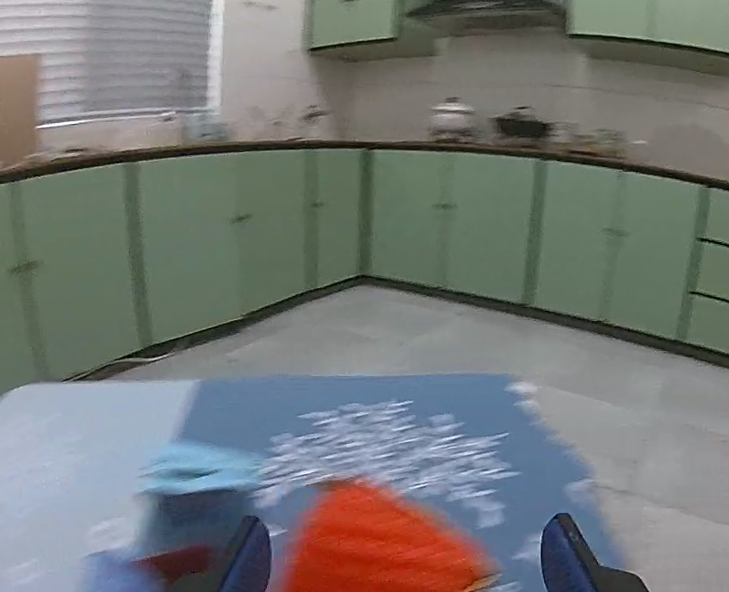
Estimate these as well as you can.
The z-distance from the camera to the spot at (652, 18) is 177 centimeters.
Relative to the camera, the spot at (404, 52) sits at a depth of 284 centimeters.
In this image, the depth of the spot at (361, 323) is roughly 222 centimeters.
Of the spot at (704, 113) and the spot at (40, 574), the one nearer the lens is the spot at (40, 574).
